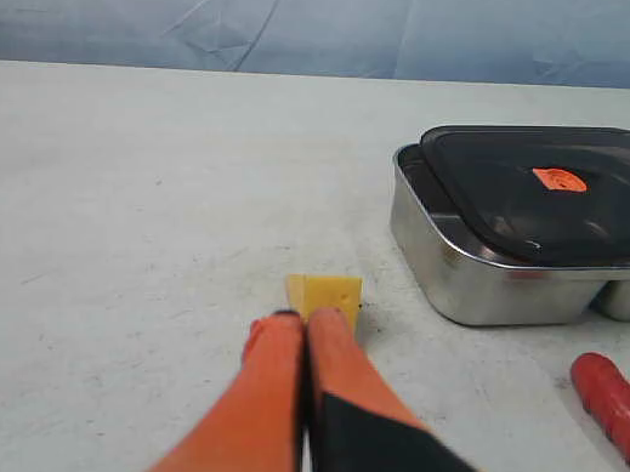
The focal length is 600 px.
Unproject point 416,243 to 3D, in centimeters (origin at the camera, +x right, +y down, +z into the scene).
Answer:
(6.6, 0.5, 39.0)

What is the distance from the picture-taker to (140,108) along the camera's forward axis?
57.1cm

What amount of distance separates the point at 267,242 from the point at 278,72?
0.376m

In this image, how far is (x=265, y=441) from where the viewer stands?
0.075 m

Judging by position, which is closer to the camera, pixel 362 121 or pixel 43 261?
pixel 43 261

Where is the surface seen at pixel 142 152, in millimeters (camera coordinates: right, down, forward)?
(-149, -72, 509)

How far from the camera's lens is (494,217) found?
1.235ft

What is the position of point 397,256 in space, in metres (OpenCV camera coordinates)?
(0.062, 0.015, 0.450)

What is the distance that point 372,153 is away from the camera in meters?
0.577

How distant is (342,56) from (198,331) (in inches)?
19.75

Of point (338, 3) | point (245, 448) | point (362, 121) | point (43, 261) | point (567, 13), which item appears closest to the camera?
point (245, 448)

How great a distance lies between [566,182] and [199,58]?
1.513 ft

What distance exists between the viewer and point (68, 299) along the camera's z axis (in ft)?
1.190

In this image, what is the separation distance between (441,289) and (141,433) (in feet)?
0.667

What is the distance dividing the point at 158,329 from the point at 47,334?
6.0 centimetres

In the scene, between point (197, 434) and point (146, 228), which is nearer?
point (197, 434)

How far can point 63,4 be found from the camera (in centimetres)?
63.1

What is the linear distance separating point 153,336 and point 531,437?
0.715ft

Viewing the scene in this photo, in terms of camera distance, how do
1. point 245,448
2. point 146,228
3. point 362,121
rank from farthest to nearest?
point 362,121 > point 146,228 > point 245,448

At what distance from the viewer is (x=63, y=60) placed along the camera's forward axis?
2.192ft

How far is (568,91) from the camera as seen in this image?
809 millimetres

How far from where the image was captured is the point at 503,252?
0.356 meters

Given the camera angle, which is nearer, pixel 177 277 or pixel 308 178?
pixel 177 277
